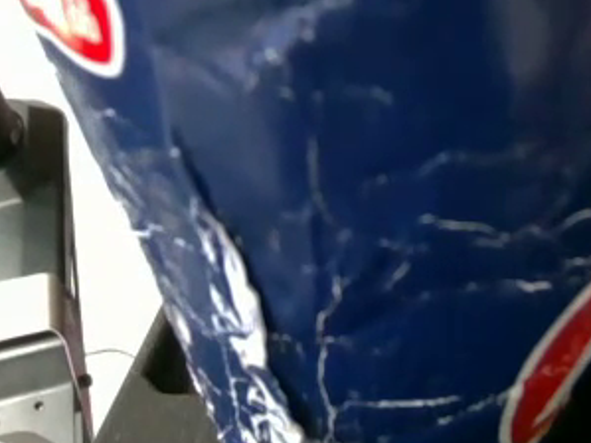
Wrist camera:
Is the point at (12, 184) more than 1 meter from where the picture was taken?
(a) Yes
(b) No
b
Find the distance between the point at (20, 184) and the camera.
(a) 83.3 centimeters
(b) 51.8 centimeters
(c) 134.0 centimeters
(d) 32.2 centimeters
b
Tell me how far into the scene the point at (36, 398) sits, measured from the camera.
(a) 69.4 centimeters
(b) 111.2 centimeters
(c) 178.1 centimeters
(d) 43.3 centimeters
d
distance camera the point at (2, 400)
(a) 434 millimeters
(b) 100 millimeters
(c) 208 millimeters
a
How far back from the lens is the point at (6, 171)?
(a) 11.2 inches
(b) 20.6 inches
b
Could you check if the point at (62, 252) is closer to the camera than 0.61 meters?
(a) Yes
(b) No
a
